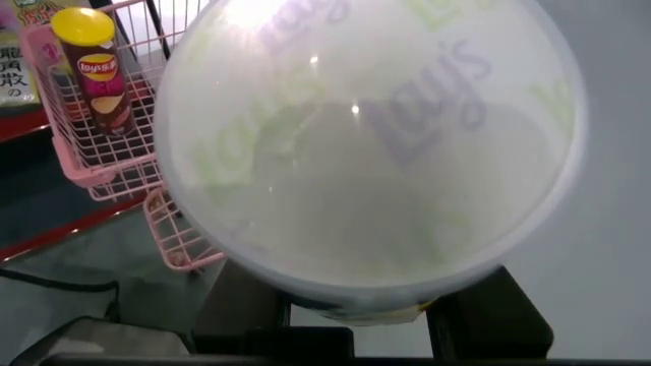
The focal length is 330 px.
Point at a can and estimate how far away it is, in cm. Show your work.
Pixel: (82, 25)
Endpoints: (77, 79), (118, 61)
Apparent size = sqrt((118 - 77)^2 + (79 - 61)^2) = 45 px
Real size ≈ 6.4 cm
Distance from the camera = focal length * real size / apparent size = 330 * 6.4 / 45 = 46.9 cm
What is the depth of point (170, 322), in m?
1.005
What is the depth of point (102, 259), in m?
1.024
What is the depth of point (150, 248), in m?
1.061
